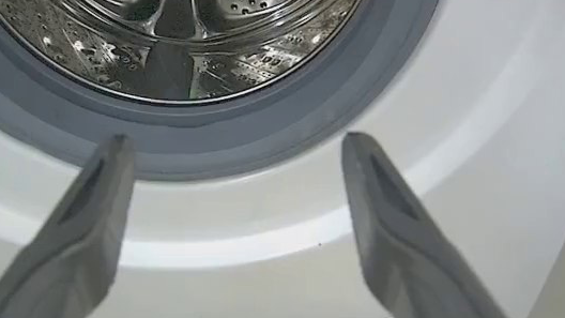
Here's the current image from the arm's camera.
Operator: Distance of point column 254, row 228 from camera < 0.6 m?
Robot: Yes.
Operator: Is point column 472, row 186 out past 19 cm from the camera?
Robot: Yes.
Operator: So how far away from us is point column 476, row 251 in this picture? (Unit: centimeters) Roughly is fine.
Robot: 46 cm.
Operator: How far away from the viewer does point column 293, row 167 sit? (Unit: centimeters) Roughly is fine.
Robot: 41 cm.
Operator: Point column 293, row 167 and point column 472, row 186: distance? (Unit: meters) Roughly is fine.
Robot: 0.13 m.
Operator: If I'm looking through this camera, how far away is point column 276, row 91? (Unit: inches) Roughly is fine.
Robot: 17 in.
